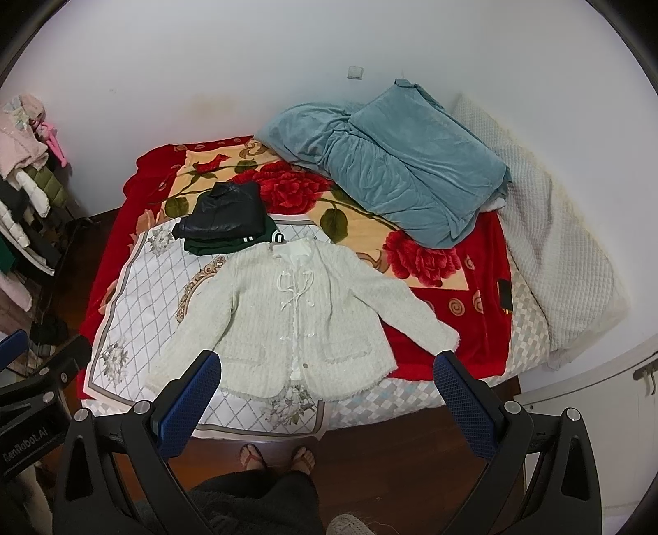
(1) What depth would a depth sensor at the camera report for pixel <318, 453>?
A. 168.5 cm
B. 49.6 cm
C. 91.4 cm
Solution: C. 91.4 cm
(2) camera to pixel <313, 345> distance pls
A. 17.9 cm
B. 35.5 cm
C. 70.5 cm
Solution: C. 70.5 cm
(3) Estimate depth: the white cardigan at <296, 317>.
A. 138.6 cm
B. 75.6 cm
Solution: B. 75.6 cm
